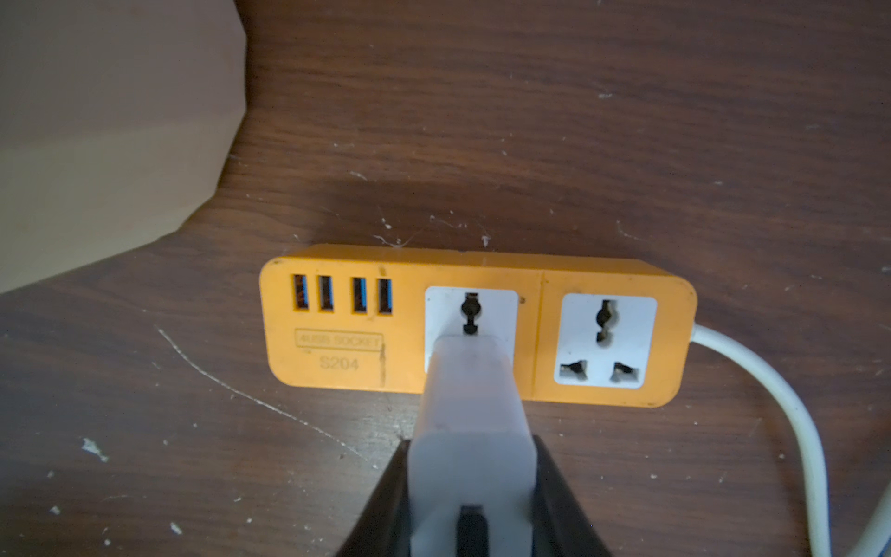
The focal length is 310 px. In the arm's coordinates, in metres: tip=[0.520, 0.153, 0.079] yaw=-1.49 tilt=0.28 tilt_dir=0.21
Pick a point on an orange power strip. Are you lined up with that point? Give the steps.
Orange power strip: pixel (347, 356)
Spot straight below the gripper: (462, 458)
Offset right in the image ~ -0.046 m
Offset up in the image ~ 0.018 m
Image right, in the arm's axes = (cos(yaw), sin(yaw)) = (cos(-1.49), sin(-1.49)) = (0.081, -0.997)
Image up, in the arm's axes = (-sin(yaw), cos(yaw)) = (0.997, 0.081)
Move = offset right * image right + offset up * image up = -0.046 * (0.081, -0.997) + 0.018 * (0.997, 0.081) = (0.014, 0.047) m
Goal = tip + move = (0.520, 0.153) + (0.014, 0.047) = (0.534, 0.200) m
Length of the move = sqrt(0.014**2 + 0.047**2) = 0.049 m
Lined up (within 0.02 m)? 0.049 >= 0.02, so no
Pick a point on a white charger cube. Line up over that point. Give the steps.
White charger cube: pixel (470, 410)
Spot straight below the gripper: (462, 458)
Offset right in the image ~ 0.002 m
Offset up in the image ~ 0.026 m
Image right, in the arm's axes = (cos(yaw), sin(yaw)) = (cos(-1.49), sin(-1.49)) = (0.081, -0.997)
Image up, in the arm's axes = (-sin(yaw), cos(yaw)) = (0.997, 0.081)
Move = offset right * image right + offset up * image up = 0.002 * (0.081, -0.997) + 0.026 * (0.997, 0.081) = (0.026, 0.000) m
Goal = tip + move = (0.520, 0.153) + (0.026, 0.000) = (0.546, 0.153) m
Length of the move = sqrt(0.026**2 + 0.000**2) = 0.026 m
Lined up to begin with (within 0.02 m)? 0.026 >= 0.02, so no
